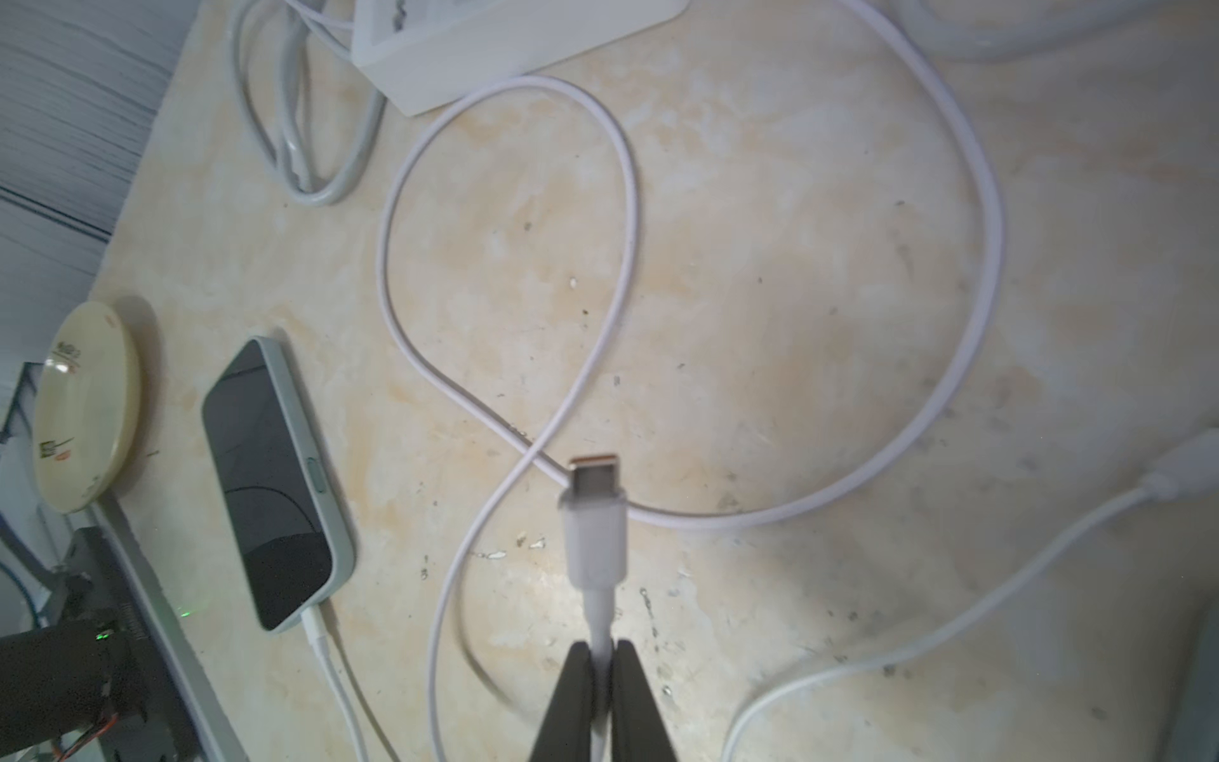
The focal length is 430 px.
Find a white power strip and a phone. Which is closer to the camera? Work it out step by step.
White power strip: pixel (429, 49), depth: about 18.5 cm
Phone: pixel (289, 530), depth: about 22.4 cm
Compare the depths: 18.5 < 22.4
Closer: white power strip
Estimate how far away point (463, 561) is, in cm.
18.9
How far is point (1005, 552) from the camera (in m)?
0.116
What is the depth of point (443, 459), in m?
0.198
